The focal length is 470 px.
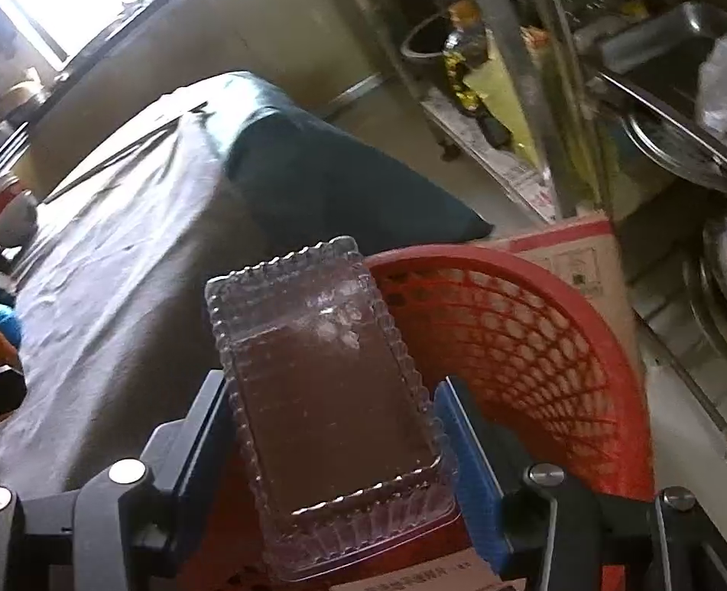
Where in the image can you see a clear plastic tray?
[324, 393]

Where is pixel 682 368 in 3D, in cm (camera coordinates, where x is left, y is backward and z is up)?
(-46.4, -56.5, -11.5)

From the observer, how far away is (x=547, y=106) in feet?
1.544

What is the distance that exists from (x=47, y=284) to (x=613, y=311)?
54.6 centimetres

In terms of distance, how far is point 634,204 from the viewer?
0.601 meters

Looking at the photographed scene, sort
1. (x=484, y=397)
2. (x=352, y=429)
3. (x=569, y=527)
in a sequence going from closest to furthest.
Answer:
(x=569, y=527)
(x=352, y=429)
(x=484, y=397)

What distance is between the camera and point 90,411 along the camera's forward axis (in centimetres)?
23.1

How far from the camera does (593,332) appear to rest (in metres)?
0.183

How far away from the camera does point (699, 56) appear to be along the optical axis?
347 millimetres

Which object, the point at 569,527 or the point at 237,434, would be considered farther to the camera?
the point at 237,434

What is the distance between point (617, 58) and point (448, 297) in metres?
0.335

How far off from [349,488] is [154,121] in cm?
67.8

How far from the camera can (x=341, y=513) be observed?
0.088 metres

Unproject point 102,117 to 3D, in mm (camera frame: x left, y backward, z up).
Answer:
(968, -1466, 653)

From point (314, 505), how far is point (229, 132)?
0.343 m

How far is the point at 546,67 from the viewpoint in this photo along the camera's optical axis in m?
0.439

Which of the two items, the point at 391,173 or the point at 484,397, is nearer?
the point at 484,397

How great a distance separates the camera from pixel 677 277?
2.098 feet
